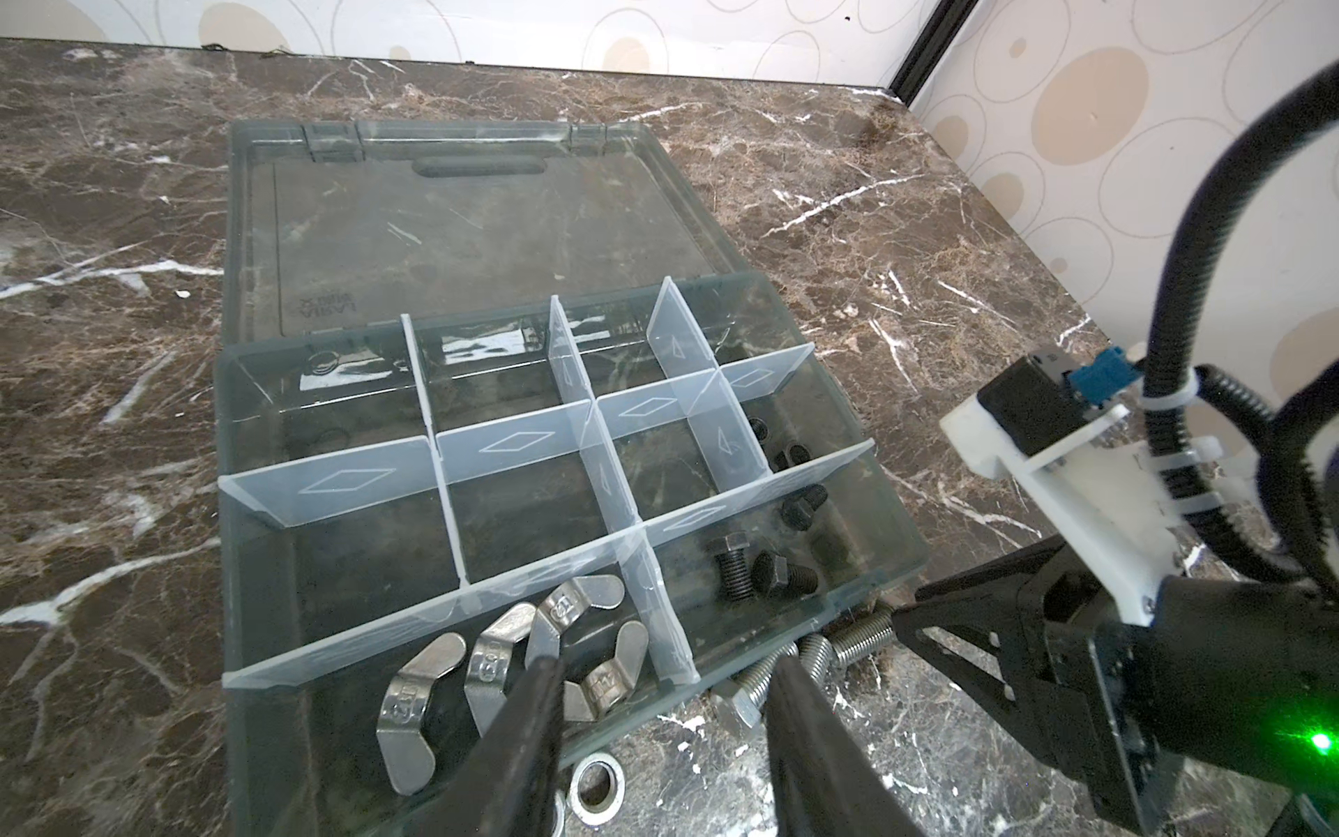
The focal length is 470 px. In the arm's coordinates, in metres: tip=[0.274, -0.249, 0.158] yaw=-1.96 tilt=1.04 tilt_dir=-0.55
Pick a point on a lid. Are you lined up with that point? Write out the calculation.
Lid: pixel (383, 219)
Where the gripper would land if lowered vertically: (577, 713)
Error right in the picture ≈ -0.153 m
Error up in the picture ≈ 0.269 m
Picture right, in the arm's axes = (cos(yaw), sin(yaw)) = (cos(-1.96), sin(-1.96)) = (-0.379, -0.925)
Picture up, in the arm's axes = (-sin(yaw), cos(yaw)) = (0.925, -0.379)
Move = error right * picture right + error up * picture up = -0.153 * (-0.379, -0.925) + 0.269 * (0.925, -0.379) = (0.307, 0.040) m
New position = tip + move = (0.274, -0.249) + (0.307, 0.040) = (0.581, -0.209) m
Length of the move = sqrt(0.307^2 + 0.040^2) = 0.310 m
Lined up (within 0.02 m)? 0.310 >= 0.02, so no
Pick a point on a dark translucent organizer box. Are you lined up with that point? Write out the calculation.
Dark translucent organizer box: pixel (490, 399)
Where the gripper would land if lowered vertically: (577, 713)
Error right in the picture ≈ -0.062 m
Error up in the picture ≈ 0.150 m
Picture right, in the arm's axes = (cos(yaw), sin(yaw)) = (cos(-1.96), sin(-1.96)) = (-0.379, -0.925)
Picture up, in the arm's axes = (-sin(yaw), cos(yaw)) = (0.925, -0.379)
Move = error right * picture right + error up * picture up = -0.062 * (-0.379, -0.925) + 0.150 * (0.925, -0.379) = (0.162, 0.001) m
New position = tip + move = (0.274, -0.249) + (0.162, 0.001) = (0.436, -0.248) m
Length of the move = sqrt(0.162^2 + 0.001^2) = 0.162 m
Lined up (within 0.02 m)? 0.162 >= 0.02, so no
